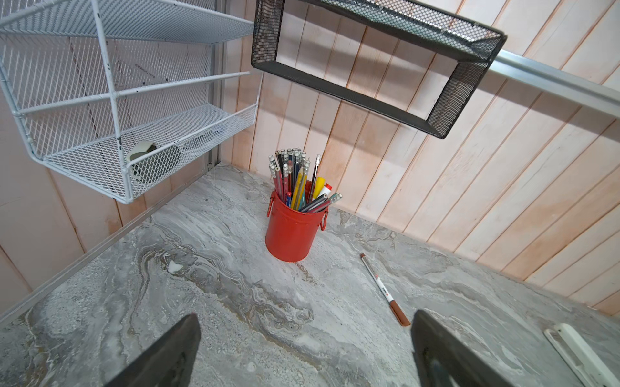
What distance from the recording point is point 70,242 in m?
0.320

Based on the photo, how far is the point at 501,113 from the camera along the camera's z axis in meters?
0.428

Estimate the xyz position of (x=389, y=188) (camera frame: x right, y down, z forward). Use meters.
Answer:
(0.216, -0.023, 0.552)

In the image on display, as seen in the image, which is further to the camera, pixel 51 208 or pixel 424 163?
pixel 424 163

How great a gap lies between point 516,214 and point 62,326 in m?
0.828

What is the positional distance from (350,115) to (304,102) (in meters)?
0.110

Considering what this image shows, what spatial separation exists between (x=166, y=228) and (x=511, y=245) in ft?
2.577

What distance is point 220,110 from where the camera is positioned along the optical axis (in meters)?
0.494

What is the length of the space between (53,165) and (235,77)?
36.9 cm

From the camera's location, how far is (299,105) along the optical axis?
1.669 feet

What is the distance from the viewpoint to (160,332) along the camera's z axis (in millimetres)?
266

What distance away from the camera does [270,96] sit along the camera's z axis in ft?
1.681

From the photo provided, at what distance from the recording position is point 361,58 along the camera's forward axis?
428 millimetres

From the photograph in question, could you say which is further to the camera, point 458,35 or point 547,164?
point 547,164

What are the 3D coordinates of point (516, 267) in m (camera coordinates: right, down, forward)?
(0.561, 0.172, 0.572)

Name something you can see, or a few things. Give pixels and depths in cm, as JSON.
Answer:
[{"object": "red cup", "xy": [289, 234], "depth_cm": 35.9}]

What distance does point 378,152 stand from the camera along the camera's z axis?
51.9 centimetres

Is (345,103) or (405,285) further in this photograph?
(345,103)
